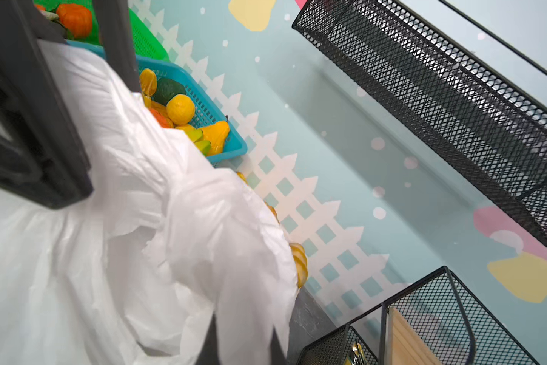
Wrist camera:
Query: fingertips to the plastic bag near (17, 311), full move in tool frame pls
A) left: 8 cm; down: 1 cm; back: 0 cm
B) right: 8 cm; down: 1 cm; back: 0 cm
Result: A) left: 8 cm; down: 1 cm; back: 0 cm
